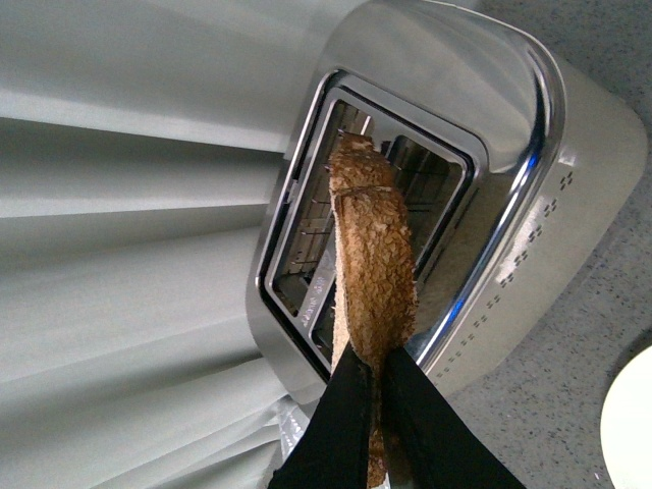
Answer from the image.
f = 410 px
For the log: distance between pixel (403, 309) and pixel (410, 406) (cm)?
2.2 cm
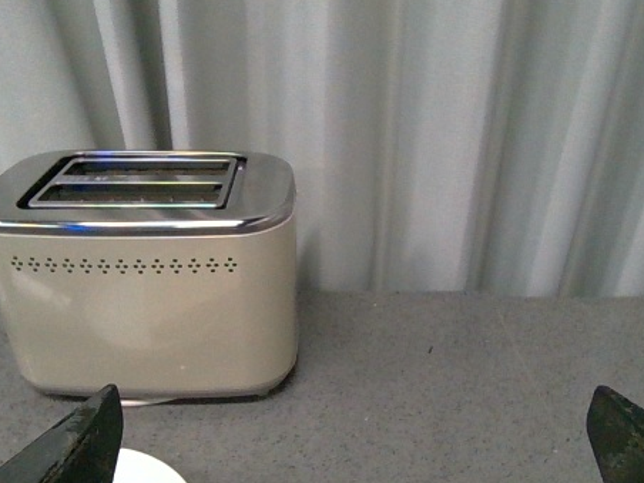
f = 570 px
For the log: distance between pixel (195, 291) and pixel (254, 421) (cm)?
13.2 cm
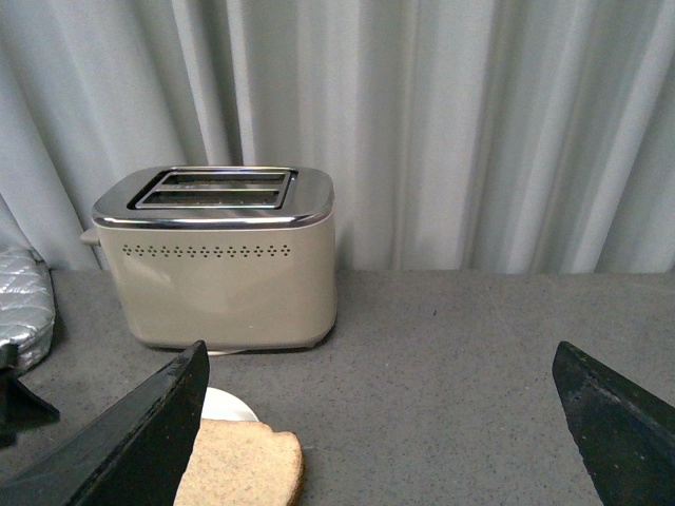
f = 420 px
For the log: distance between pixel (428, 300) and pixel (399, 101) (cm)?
27.8 cm
